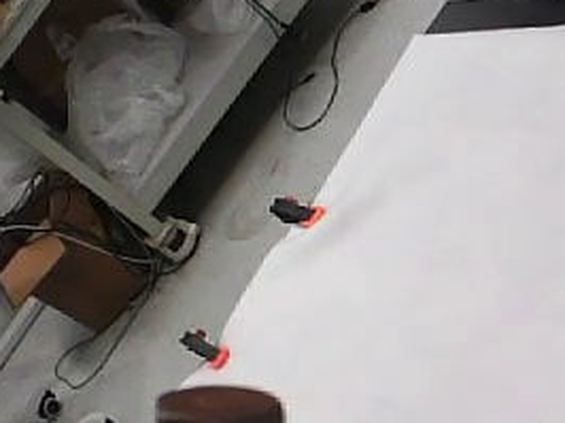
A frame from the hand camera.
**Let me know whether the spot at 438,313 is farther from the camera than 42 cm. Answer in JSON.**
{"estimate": true}

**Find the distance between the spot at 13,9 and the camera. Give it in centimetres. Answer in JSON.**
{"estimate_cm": 235.1}

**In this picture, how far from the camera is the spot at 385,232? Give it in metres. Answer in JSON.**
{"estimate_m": 0.716}

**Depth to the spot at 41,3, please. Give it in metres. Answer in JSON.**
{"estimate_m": 2.365}

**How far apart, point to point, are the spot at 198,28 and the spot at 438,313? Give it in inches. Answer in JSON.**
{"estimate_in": 92.4}

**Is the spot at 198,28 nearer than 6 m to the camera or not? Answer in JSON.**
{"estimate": true}

